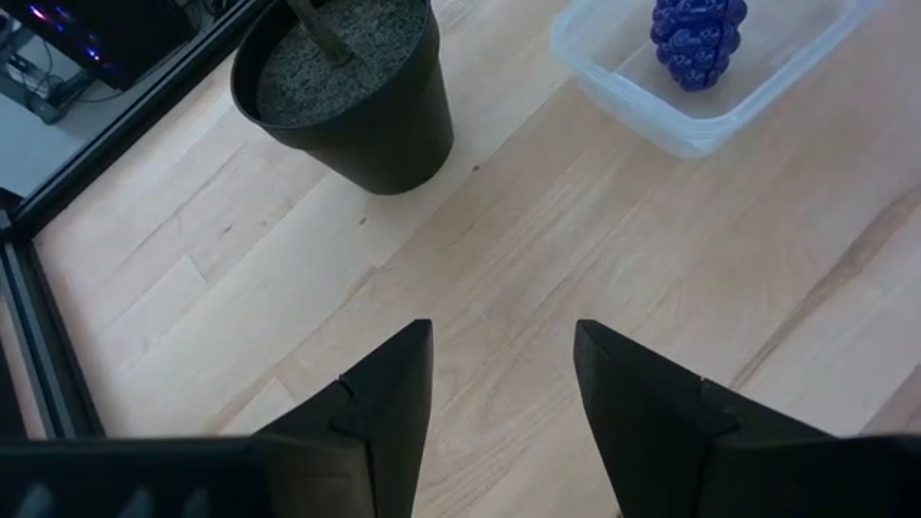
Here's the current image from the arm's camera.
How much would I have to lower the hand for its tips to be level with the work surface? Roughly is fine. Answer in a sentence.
The drop is 14 cm.
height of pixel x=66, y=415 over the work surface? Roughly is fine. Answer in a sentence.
Its height is 2 cm.
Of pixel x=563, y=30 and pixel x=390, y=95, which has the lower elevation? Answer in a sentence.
It's pixel x=563, y=30.
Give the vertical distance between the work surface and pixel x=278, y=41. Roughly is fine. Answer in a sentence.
Its height is 8 cm.
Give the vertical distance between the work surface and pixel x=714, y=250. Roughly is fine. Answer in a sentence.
It's 0 cm up.
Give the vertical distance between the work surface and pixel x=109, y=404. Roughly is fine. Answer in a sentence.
It's 0 cm up.
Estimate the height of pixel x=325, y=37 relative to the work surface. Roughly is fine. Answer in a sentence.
Its height is 10 cm.
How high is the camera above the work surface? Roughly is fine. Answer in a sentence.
The camera is at 25 cm.
